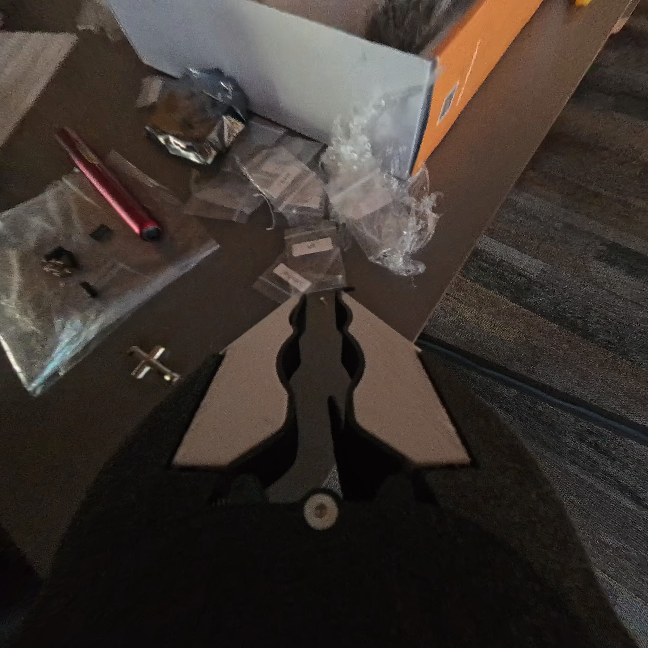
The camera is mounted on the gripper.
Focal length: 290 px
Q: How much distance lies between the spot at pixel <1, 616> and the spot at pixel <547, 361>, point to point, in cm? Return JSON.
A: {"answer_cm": 147.3}
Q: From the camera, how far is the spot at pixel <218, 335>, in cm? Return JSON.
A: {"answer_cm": 21.3}
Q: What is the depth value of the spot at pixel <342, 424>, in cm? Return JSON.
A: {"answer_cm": 18.5}
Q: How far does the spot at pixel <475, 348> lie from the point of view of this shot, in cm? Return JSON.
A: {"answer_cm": 122.0}
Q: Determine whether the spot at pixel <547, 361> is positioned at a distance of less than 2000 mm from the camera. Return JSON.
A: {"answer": true}
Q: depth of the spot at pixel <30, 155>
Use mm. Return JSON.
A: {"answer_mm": 297}
